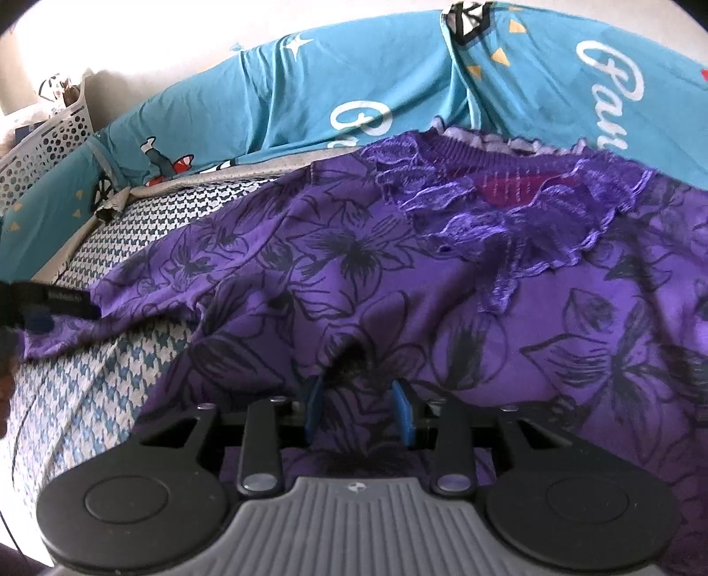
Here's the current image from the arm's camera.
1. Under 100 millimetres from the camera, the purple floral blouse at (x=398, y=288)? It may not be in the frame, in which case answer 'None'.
No
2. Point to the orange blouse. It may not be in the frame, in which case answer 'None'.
None
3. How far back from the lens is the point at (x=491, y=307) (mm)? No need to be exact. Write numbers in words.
One hundred eighty-six millimetres
